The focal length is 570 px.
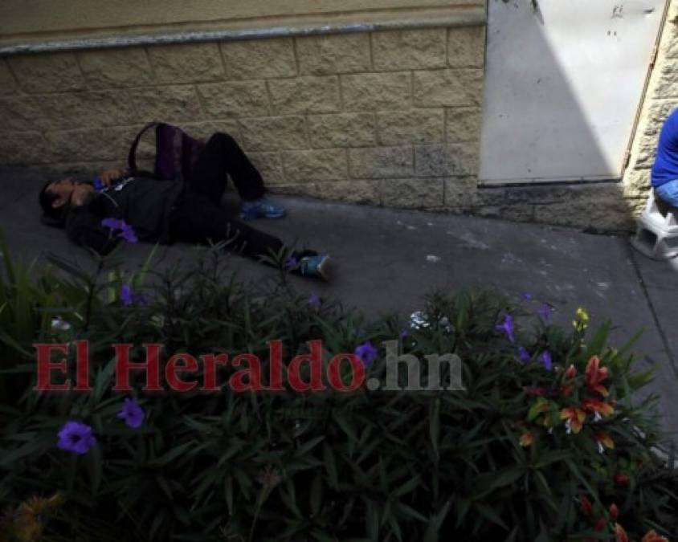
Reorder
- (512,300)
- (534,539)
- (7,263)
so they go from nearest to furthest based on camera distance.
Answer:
(534,539), (7,263), (512,300)

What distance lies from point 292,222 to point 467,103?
139cm

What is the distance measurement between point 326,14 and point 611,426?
9.29ft

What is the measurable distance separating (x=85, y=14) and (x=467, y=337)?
3225 millimetres

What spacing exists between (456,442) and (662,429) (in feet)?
4.95

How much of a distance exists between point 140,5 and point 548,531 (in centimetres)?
351

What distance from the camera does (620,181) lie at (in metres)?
3.91

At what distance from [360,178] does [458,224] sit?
760 mm

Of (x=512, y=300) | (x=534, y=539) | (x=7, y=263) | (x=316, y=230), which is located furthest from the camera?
(x=316, y=230)

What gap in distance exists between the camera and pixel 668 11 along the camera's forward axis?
332 cm

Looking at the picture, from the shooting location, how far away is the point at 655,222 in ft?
12.2

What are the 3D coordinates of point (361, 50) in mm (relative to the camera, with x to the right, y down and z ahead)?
(140, -1352, 3500)

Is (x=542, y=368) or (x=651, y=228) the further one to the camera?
(x=651, y=228)

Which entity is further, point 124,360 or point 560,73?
point 560,73

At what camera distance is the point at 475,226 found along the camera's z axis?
4008 millimetres

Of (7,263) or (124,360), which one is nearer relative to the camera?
(124,360)

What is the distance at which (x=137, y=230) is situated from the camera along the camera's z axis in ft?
11.9

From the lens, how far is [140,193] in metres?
3.70

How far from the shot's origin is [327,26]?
11.3 ft

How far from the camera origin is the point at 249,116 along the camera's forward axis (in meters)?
3.82

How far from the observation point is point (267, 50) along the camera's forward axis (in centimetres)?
355

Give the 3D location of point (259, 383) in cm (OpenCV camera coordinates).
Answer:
(-21, 30, 154)

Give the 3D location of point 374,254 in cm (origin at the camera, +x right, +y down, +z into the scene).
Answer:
(23, -11, 368)
